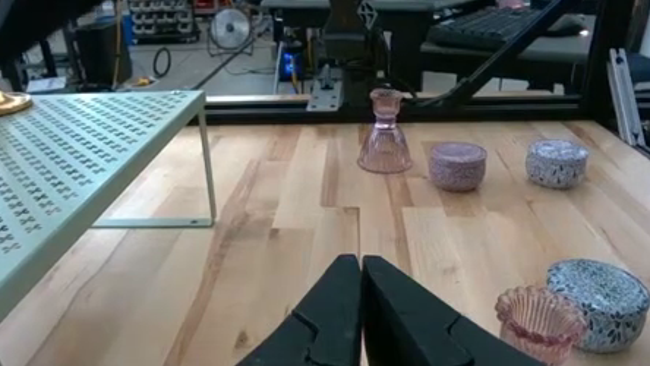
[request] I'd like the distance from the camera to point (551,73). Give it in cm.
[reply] approx. 84.9 centimetres
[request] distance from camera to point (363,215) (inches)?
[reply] approx. 15.8 inches
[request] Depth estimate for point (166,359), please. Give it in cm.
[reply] approx. 27.6 centimetres
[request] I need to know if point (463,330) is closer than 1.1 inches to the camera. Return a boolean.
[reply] false
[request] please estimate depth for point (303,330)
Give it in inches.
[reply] approx. 2.7 inches
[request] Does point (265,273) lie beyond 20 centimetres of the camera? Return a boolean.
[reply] true
